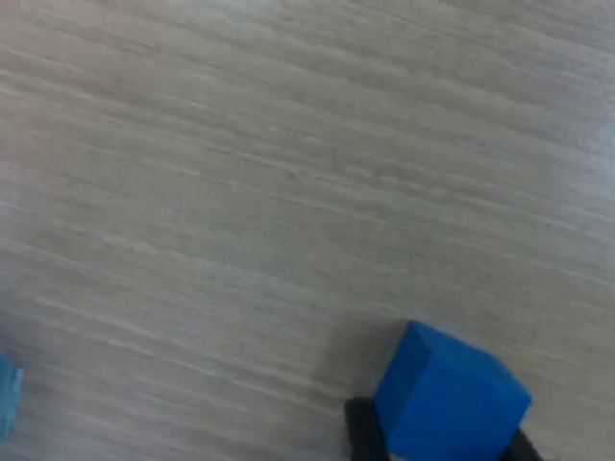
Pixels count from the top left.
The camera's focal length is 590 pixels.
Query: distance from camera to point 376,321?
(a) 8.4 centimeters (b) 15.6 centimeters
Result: b
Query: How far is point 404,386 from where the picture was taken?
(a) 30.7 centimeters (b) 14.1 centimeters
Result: b
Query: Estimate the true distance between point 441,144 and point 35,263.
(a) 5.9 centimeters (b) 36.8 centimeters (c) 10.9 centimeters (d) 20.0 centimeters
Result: c
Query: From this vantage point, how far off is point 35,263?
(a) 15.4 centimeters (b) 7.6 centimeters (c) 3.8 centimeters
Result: a
